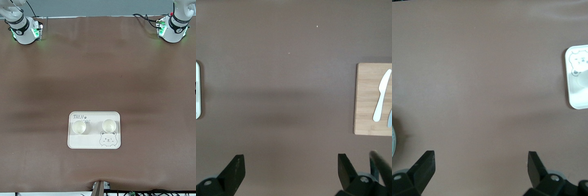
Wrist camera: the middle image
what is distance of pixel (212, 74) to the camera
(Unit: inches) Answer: 22.6 inches
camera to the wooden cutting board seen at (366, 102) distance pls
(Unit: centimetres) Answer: 50.7 centimetres
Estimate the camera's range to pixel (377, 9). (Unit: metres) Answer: 0.484 metres
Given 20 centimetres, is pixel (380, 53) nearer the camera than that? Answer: nope
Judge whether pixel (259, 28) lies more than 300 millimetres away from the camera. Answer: yep
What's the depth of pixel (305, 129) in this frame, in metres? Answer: 0.553 metres
